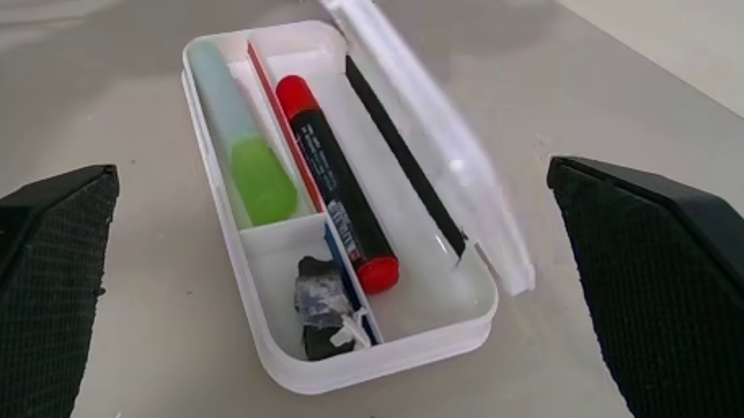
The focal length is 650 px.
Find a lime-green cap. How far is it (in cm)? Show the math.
Location: (237, 152)
Endpoints: (236, 190), (285, 170)
Apparent span = √((285 - 236)² + (190 - 170)²) = 53 px
Real span ≈ 2.2 cm
Depth = focal length · real span / apparent span = 650 · 2.2 / 53 = 27.0 cm
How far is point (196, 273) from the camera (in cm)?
26.4
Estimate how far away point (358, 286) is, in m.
0.233
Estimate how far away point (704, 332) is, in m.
0.066
